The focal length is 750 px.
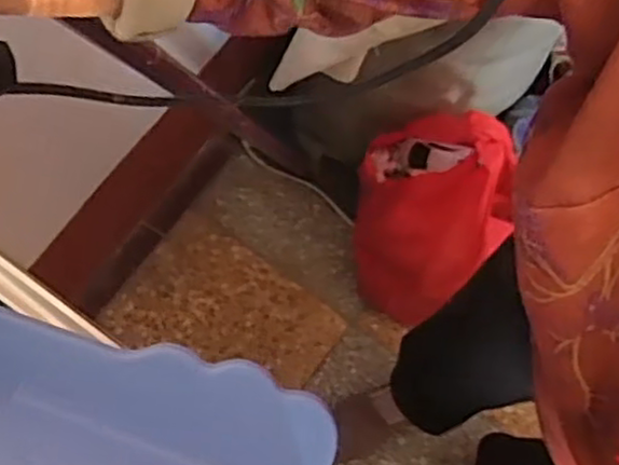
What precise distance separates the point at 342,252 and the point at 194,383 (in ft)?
4.27

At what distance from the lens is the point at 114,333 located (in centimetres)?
141.6

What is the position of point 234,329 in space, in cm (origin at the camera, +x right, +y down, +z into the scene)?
(-14.8, 19.1, 145.7)

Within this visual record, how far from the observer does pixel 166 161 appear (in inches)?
58.97

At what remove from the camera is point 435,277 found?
1.30m

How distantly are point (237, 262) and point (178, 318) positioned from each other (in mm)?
170

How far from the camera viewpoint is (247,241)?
1531mm

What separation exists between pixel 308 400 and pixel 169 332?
1.23m

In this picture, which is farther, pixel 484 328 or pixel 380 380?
pixel 380 380

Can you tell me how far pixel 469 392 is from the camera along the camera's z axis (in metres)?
1.21

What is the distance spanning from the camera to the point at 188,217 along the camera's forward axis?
152.5cm

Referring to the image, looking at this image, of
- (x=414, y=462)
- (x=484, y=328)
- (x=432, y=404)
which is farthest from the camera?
(x=414, y=462)

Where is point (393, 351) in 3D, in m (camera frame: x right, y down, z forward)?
(0.161, 0.234, 1.487)

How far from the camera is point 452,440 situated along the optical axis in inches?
56.63

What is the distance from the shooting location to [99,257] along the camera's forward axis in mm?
1496

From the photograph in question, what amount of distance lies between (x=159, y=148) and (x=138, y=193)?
0.10 m

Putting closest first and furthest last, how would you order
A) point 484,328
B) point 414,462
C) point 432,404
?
point 484,328, point 432,404, point 414,462

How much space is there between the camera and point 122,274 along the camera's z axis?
153.3cm

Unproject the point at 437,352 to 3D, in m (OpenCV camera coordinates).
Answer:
(0.191, 0.183, 1.159)

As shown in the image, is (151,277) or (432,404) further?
(151,277)

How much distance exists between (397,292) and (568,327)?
3.450 feet

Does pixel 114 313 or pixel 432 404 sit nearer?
pixel 432 404

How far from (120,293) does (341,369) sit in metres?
0.46
